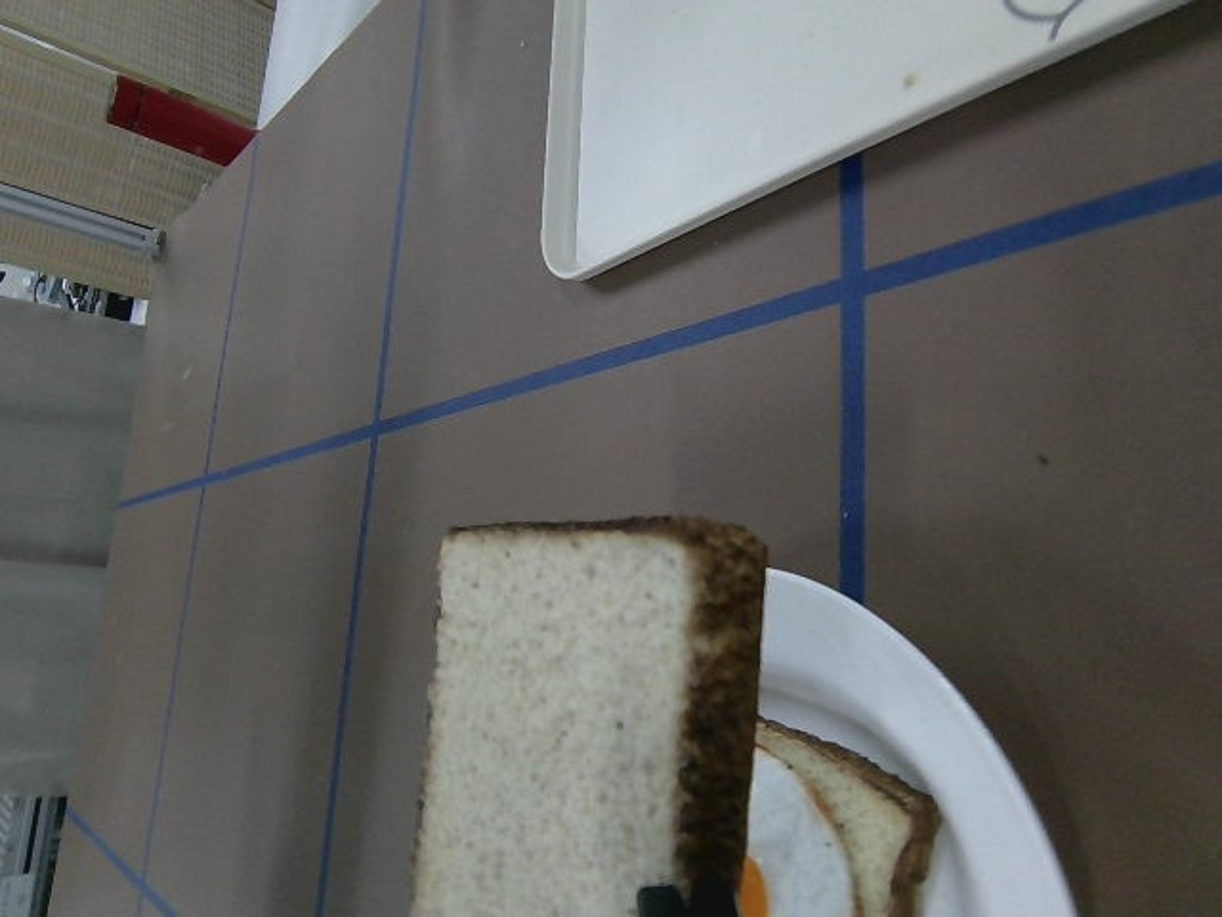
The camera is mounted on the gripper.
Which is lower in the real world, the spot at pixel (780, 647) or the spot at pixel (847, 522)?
the spot at pixel (847, 522)
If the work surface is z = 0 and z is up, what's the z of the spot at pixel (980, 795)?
0.032 m
